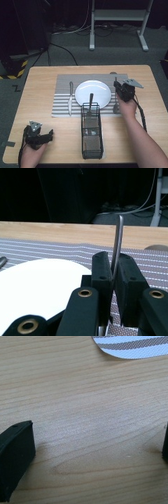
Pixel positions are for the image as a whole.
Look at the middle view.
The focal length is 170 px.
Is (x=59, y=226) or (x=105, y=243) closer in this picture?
(x=105, y=243)

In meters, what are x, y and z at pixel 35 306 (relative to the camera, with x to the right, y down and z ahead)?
(-0.061, 0.069, 0.218)

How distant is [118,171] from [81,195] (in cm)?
58.4

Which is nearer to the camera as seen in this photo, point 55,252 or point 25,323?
point 25,323

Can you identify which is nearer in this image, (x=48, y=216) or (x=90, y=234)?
(x=90, y=234)

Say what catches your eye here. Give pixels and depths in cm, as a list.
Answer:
- plate [20,294]: 24.0 cm

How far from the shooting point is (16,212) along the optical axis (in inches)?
56.54

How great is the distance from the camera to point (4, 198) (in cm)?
133.8

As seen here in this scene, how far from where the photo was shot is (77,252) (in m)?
0.301

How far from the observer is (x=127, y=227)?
342 mm

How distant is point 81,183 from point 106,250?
124.6cm

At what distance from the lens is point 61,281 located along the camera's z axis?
241mm

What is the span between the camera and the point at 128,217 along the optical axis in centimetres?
170.1

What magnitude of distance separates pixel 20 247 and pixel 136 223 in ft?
4.585

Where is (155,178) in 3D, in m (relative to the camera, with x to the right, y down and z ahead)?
(0.682, -0.703, 1.585)

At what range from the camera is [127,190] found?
1788 mm

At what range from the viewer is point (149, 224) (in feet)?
4.975

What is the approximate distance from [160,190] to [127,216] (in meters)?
0.414
